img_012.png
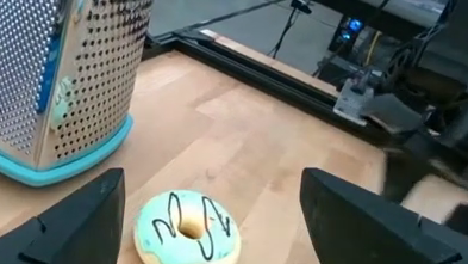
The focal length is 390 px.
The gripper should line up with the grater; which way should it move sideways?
Left.
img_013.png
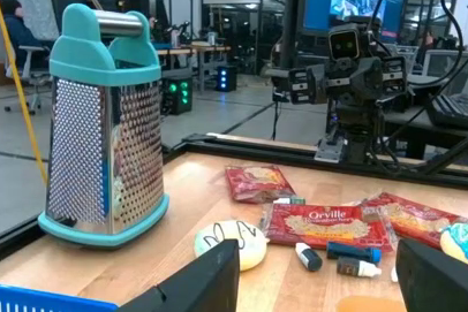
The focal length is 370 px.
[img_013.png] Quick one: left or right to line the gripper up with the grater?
Left.
